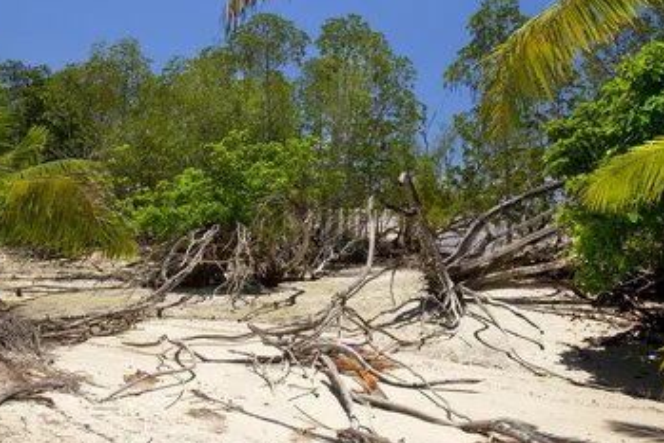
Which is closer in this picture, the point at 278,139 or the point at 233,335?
the point at 233,335

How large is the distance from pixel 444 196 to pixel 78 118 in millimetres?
14445

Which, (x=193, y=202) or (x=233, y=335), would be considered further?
(x=193, y=202)

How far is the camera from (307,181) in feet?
53.9

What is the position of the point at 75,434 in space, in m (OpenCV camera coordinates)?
(-1.68, 1.38, 3.75)

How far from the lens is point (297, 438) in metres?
4.03

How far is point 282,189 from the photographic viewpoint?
1393 cm

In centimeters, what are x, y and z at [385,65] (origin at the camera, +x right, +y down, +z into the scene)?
(170, -510, 1881)

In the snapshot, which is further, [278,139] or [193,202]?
[278,139]

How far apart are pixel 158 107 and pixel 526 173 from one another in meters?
12.0

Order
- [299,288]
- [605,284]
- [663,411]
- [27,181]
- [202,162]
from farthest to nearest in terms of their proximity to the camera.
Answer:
[202,162] > [299,288] > [27,181] > [605,284] > [663,411]

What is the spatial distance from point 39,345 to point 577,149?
5955mm

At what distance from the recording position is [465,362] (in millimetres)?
6905

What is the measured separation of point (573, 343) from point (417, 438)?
4.05 metres

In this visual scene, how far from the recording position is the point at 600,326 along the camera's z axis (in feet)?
26.2

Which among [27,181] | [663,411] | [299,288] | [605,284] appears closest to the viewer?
[663,411]

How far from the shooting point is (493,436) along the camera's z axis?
3.98 m

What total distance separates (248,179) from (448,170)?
20.9ft

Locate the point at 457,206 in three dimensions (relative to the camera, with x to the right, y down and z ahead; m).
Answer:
(3.34, -0.43, 15.82)

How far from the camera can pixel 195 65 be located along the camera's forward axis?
1958cm

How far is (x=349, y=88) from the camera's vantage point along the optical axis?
61.1 ft

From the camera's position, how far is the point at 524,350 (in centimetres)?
721

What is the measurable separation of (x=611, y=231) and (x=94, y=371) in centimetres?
516
